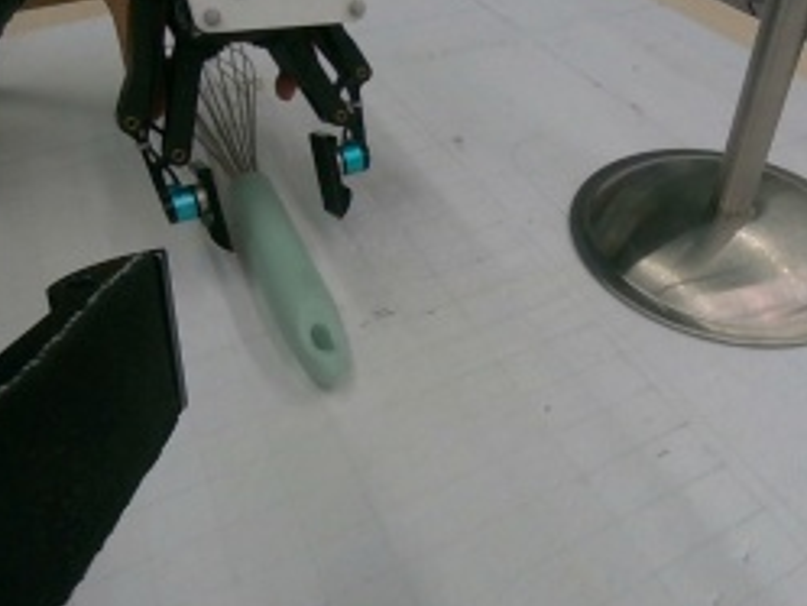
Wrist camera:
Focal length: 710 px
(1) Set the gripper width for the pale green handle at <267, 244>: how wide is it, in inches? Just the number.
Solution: 0.9
